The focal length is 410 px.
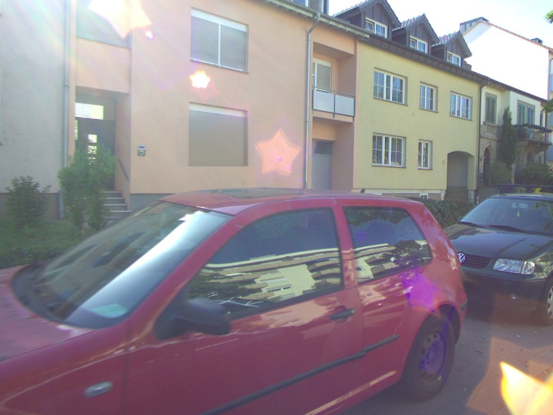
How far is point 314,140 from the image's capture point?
67.1ft

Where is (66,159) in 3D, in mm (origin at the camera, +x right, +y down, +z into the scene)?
(-5668, -1265, 11590)

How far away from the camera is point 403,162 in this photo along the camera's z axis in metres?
20.3

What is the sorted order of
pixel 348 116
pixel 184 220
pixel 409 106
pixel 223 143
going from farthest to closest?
pixel 409 106 → pixel 348 116 → pixel 223 143 → pixel 184 220

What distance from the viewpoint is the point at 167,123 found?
1318 cm

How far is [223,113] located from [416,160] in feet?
36.3

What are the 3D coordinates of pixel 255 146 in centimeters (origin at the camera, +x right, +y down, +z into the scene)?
(-76, -218, 1503)

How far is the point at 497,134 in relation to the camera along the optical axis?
25553mm

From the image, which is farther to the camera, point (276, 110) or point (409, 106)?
point (409, 106)

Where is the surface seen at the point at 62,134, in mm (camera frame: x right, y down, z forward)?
(-5815, -1916, 11659)

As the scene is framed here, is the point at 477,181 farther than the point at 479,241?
Yes

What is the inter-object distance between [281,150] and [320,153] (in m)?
3.58

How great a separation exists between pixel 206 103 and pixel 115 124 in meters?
3.03

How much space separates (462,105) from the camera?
76.1 feet

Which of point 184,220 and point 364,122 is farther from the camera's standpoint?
point 364,122

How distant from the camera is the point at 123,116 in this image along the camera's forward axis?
1316 centimetres

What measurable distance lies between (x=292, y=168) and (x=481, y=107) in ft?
50.1

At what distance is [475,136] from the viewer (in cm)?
2397

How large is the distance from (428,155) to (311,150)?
7634 millimetres

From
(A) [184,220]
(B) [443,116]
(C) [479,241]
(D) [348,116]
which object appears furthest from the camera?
(B) [443,116]

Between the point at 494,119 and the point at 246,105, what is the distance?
1886cm

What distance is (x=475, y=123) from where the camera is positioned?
23882 mm

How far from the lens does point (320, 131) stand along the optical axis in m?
18.3
